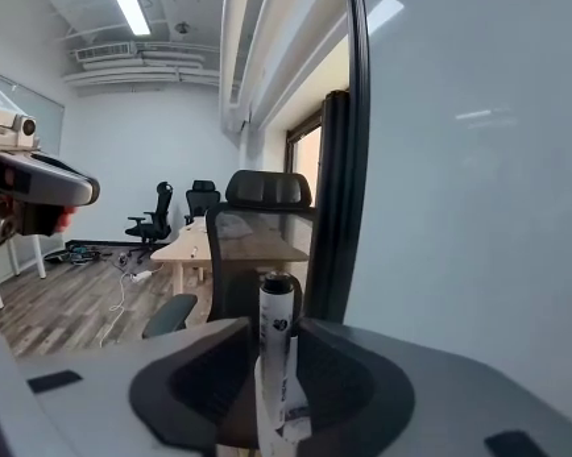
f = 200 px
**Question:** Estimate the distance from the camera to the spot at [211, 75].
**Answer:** 2.25 m

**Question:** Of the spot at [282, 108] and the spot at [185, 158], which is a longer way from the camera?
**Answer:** the spot at [185, 158]

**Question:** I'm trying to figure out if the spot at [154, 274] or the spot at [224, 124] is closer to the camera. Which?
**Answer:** the spot at [154, 274]

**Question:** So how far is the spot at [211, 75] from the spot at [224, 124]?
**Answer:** 0.74 m

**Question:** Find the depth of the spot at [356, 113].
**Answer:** 0.12 m

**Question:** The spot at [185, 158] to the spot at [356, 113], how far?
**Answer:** 3.20 m

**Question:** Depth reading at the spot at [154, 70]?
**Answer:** 1.97 m

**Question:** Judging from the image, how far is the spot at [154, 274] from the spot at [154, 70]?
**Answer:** 2.77 m

